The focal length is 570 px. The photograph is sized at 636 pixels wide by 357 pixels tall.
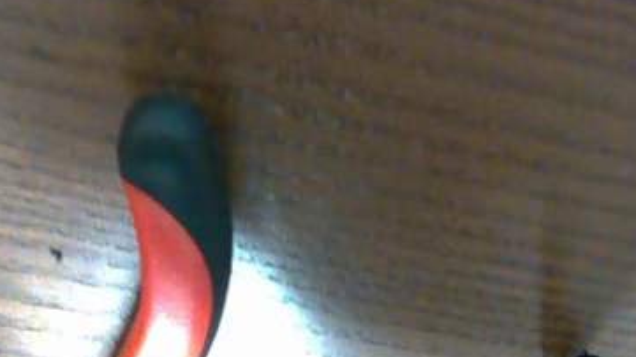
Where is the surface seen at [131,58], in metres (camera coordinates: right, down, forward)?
(-0.024, -0.015, 0.072)

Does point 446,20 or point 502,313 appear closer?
point 446,20

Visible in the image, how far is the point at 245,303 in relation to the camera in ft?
0.295

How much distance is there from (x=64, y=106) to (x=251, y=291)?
1.53 inches

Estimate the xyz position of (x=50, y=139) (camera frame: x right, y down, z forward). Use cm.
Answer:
(-3.7, -0.5, 7.6)

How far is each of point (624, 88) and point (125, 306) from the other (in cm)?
7.9

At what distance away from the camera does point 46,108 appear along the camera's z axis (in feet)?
0.243

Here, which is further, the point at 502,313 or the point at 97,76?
the point at 502,313

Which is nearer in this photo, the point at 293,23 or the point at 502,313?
the point at 293,23

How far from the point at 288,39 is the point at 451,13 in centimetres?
2.1

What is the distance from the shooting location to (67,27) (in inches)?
2.74

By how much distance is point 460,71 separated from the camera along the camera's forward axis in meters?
0.076

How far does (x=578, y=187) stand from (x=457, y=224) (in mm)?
18

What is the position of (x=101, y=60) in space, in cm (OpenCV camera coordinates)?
(-2.8, -1.5, 7.2)

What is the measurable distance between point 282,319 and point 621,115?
5.8 cm

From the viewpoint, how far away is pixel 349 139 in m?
0.079

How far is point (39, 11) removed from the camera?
0.069 m

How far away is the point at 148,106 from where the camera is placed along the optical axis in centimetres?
7.4

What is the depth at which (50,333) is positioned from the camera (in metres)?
0.090

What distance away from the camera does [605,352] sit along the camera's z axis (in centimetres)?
10.0
